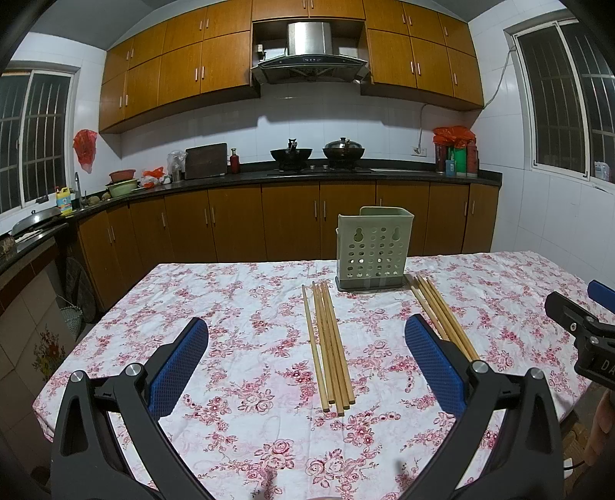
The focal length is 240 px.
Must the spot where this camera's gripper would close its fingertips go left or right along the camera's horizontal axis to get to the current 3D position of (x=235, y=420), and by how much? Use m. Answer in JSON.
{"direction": "left", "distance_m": 0.074}

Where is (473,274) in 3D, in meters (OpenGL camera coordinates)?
(0.396, -0.060, -0.462)

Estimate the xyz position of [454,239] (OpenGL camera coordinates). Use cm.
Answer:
(118.5, 8.6, -164.6)

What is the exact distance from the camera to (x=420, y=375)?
0.236 m

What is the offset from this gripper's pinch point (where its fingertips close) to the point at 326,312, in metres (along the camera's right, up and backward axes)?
(0.031, -0.066, -0.243)

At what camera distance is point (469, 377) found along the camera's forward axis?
0.062m

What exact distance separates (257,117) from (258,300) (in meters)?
1.935

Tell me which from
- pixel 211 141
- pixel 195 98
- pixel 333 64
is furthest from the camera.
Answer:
pixel 211 141

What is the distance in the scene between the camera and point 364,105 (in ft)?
5.935

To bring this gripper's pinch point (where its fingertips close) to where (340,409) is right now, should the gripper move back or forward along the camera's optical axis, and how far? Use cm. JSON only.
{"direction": "forward", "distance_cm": 7.7}

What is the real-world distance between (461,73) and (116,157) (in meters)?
3.510

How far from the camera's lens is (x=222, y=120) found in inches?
72.24

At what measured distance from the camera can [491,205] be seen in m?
1.537

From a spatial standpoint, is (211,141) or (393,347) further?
(211,141)

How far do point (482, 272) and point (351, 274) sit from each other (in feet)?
1.164

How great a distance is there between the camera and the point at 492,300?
1.168ft

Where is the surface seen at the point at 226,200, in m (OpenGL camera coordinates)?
(-0.548, 0.337, -1.528)

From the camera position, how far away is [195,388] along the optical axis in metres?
0.225

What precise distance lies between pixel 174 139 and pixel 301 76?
4.348 feet

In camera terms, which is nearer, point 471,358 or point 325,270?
point 471,358

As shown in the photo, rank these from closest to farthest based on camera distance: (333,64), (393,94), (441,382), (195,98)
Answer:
(441,382) < (333,64) < (195,98) < (393,94)

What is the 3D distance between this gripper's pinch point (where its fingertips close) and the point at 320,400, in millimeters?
158

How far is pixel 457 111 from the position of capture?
176.7 centimetres

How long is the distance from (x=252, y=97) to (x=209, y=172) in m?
0.778

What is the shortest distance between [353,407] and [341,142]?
1.680 meters

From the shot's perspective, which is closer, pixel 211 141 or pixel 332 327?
pixel 332 327

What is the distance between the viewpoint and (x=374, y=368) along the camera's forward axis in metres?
0.260
